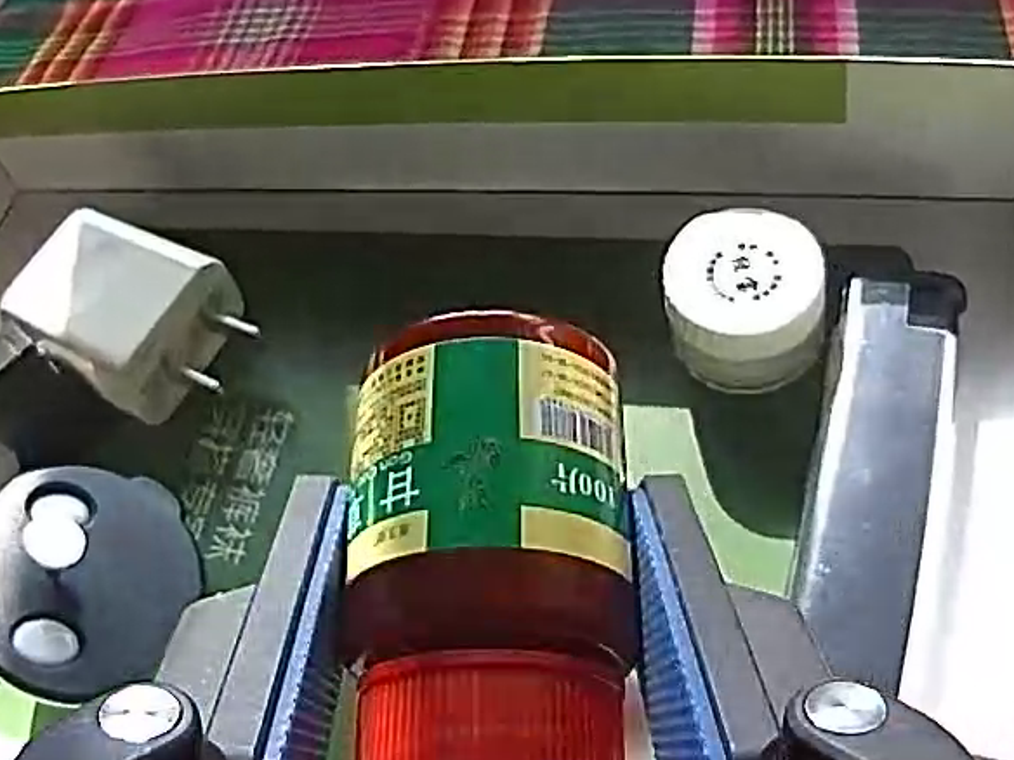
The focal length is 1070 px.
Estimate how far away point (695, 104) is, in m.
0.191
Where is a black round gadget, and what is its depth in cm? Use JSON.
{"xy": [75, 576], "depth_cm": 16.2}
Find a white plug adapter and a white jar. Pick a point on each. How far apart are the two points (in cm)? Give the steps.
White plug adapter: at (122, 332), depth: about 19.3 cm
White jar: at (747, 290), depth: about 16.9 cm
Gap in the image plane: about 11.1 cm
Depth gap = 19.3 - 16.9 = 2.4 cm
Total distance = sqrt(gap in the image plane^2 + depth gap^2) = sqrt(11.1^2 + 2.4^2) = 11.4 cm
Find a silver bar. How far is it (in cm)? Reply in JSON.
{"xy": [884, 464], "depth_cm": 15.3}
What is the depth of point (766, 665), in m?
0.085
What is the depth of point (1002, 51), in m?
0.222
